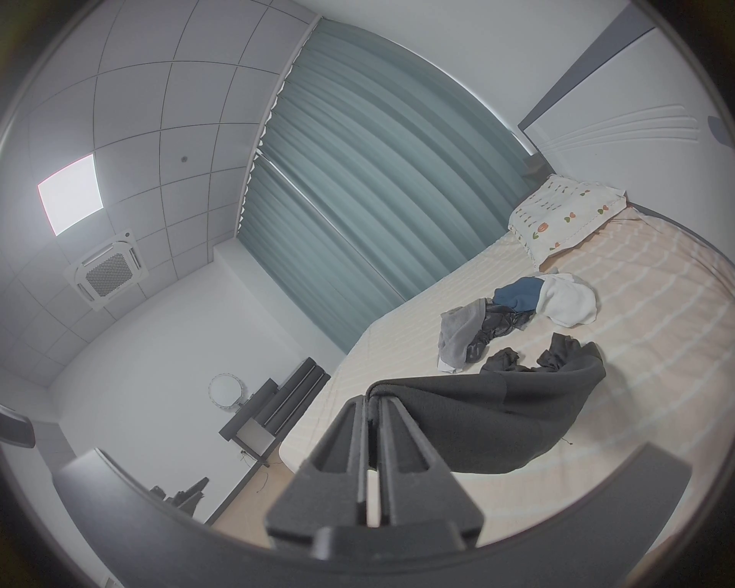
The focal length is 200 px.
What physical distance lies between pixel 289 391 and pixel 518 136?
3.563m

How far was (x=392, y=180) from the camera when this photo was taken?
5.040 feet

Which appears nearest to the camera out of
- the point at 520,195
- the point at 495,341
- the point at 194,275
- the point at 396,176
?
the point at 495,341

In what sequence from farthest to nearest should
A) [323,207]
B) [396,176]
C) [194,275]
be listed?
[194,275] > [323,207] > [396,176]

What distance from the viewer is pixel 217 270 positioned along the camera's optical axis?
2.938 meters

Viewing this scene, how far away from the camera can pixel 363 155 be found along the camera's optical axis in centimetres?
151.0

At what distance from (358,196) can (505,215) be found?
127.1 cm

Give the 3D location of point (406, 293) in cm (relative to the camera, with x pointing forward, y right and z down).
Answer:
(207.3, 42.2, -0.5)

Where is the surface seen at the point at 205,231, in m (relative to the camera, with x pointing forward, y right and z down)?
(2.305, -2.328, -0.914)

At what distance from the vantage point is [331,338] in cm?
319.5

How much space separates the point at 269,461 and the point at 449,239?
3435 mm

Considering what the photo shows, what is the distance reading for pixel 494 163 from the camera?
1.120 m

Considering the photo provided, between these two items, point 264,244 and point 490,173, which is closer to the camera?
point 490,173

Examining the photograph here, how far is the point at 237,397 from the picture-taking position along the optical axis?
91.58 inches

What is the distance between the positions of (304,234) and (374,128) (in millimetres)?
1417

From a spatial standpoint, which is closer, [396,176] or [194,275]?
[396,176]

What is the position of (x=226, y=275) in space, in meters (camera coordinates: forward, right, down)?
(2.936, -2.376, -0.320)

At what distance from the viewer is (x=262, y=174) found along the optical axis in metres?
2.094

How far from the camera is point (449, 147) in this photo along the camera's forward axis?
1.202m

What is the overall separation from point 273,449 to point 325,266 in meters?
2.612

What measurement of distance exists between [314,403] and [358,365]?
0.441 metres

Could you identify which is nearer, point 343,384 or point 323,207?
point 343,384

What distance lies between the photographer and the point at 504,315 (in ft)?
1.723
